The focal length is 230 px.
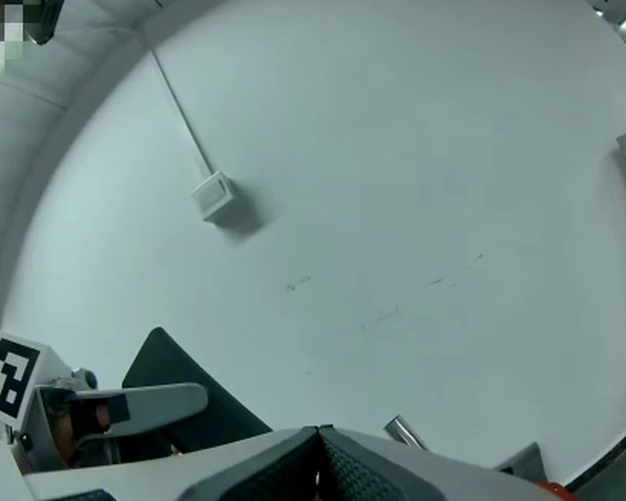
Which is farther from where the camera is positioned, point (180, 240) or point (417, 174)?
point (180, 240)

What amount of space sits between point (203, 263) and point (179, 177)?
25.7 cm

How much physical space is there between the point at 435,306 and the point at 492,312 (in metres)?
0.137

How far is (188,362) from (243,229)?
16.02 inches

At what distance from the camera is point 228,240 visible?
1.789 feet

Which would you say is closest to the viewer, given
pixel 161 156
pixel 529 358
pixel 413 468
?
pixel 413 468

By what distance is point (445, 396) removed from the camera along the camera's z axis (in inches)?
15.89

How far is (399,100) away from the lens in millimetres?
518

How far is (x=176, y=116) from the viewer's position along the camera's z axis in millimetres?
632

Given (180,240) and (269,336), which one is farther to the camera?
(180,240)

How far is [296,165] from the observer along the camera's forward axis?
53.8cm

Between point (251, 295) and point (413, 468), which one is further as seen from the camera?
point (251, 295)

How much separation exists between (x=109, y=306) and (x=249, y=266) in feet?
1.811

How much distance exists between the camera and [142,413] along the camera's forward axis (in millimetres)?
117

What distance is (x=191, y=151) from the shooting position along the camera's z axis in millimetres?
597

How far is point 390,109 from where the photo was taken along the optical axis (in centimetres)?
51.8

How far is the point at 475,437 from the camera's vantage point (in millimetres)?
368

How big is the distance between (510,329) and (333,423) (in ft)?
1.554

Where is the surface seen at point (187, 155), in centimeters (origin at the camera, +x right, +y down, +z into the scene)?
(-34.3, -27.5, 60.1)

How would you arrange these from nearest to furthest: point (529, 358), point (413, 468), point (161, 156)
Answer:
point (413, 468) < point (529, 358) < point (161, 156)

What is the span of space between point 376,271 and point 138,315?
0.680 meters

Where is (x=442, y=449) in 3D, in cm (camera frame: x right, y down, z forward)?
(32.0, 46.7, 37.7)

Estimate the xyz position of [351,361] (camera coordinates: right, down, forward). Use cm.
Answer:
(8.6, 23.9, 45.6)
